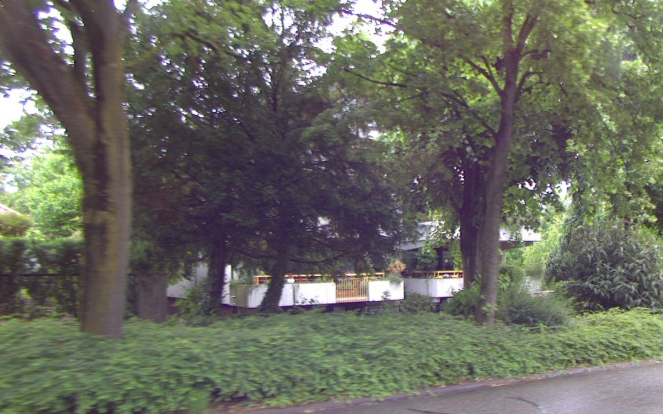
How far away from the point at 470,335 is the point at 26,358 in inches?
243

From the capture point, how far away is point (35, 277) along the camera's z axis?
10.1 metres

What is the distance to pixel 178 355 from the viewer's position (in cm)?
644

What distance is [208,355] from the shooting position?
6547 millimetres

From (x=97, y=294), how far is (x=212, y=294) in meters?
7.38

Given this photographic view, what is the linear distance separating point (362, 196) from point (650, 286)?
22.8ft

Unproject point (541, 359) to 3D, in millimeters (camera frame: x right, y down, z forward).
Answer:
(3441, 2400, 8870)

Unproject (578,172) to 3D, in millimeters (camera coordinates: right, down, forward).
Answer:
(6103, -820, 13698)

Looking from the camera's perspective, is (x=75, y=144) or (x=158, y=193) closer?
(x=75, y=144)

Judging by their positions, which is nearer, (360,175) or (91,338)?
(91,338)

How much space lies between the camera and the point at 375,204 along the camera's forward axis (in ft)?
45.5

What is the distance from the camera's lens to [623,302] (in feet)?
40.9

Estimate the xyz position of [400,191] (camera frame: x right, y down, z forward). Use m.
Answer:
(1.86, -0.39, 15.02)

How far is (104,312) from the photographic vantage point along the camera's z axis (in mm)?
6854

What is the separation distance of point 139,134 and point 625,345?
34.5 ft

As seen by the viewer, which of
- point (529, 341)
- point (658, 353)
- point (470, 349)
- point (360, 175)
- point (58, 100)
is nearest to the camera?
point (58, 100)

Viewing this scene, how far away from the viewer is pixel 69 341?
6.53m

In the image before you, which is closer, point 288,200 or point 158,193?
point 158,193

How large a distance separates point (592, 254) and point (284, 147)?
306 inches

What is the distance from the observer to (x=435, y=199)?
717 inches

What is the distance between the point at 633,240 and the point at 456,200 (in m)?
6.36

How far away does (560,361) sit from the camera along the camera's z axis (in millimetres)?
9056

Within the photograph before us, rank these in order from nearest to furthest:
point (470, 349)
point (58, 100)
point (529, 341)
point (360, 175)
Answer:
point (58, 100) < point (470, 349) < point (529, 341) < point (360, 175)
